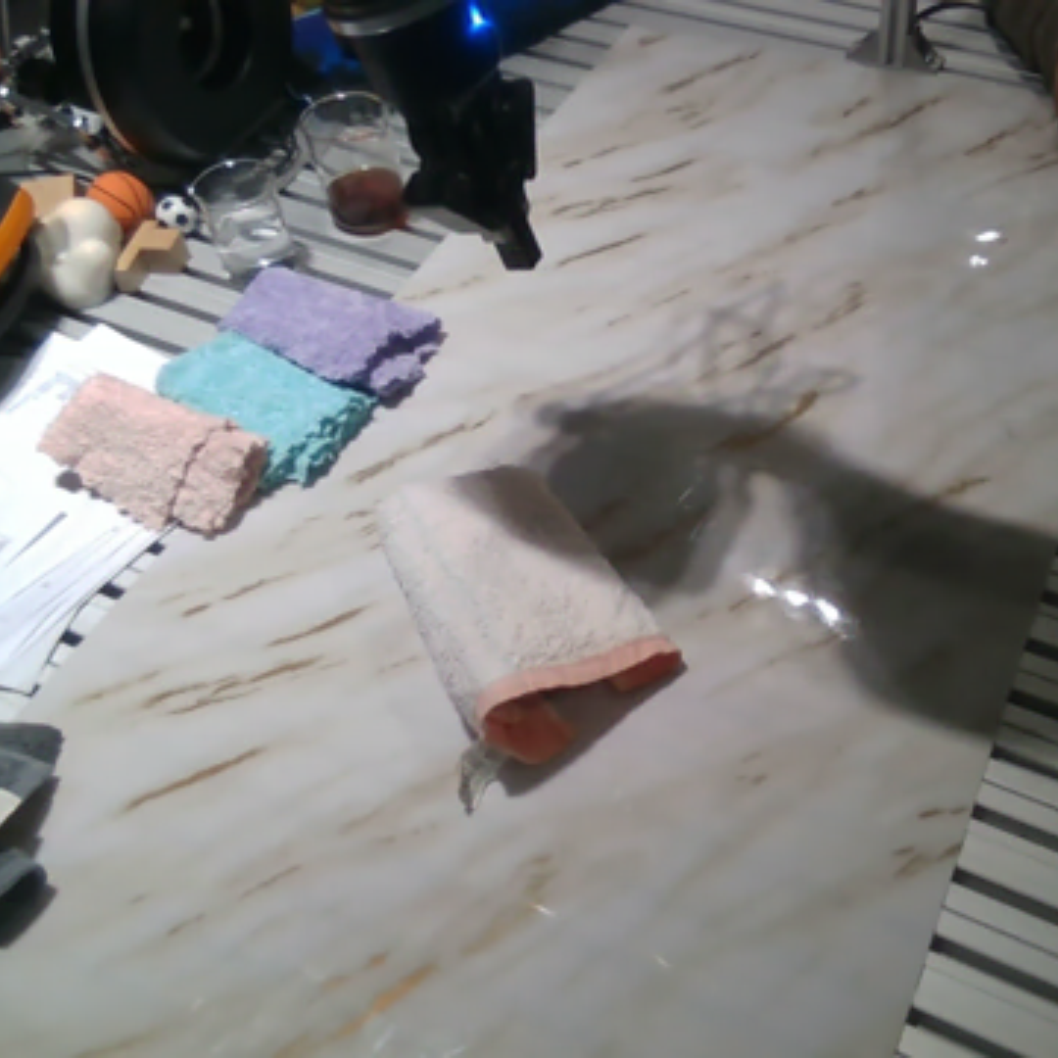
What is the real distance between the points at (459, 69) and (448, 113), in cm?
3.1
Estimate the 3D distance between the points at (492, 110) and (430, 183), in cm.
6.4
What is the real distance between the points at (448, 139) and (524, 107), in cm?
8.1
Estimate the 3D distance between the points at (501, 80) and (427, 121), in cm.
7.3
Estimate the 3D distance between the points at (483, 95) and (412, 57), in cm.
6.9
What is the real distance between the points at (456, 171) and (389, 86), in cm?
6.1
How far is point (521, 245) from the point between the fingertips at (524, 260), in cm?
2.4
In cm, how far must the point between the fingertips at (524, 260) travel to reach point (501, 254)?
2.4
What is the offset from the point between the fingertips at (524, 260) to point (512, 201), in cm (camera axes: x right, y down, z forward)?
-0.4, -3.0, -2.6
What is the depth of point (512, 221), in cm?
81.4
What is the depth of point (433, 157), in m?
0.75
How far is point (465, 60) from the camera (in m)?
0.73
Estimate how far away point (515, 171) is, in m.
0.81
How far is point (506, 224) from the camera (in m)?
0.82
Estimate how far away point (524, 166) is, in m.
0.82
